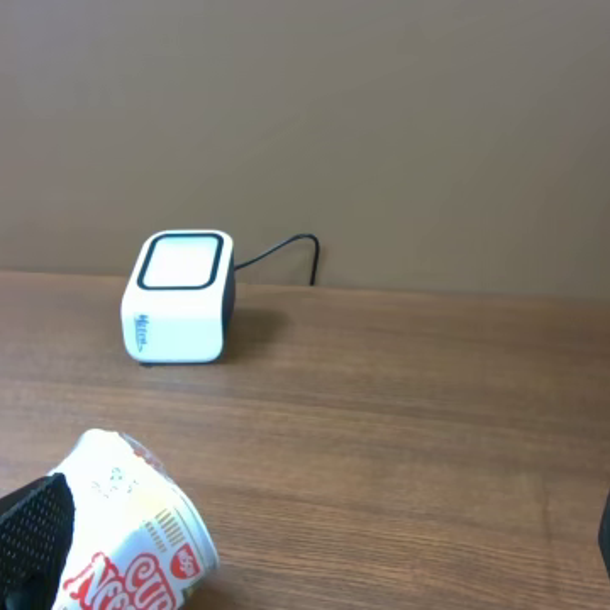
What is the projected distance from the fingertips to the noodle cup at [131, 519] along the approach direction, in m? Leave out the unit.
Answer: 0.098
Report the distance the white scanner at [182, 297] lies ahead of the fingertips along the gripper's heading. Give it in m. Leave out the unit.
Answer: 0.365
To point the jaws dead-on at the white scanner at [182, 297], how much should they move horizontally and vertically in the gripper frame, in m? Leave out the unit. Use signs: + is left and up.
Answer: (0.137, -0.123)
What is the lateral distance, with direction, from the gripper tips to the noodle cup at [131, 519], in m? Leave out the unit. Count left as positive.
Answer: 0.086
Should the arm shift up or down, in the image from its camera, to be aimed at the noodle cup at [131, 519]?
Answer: down
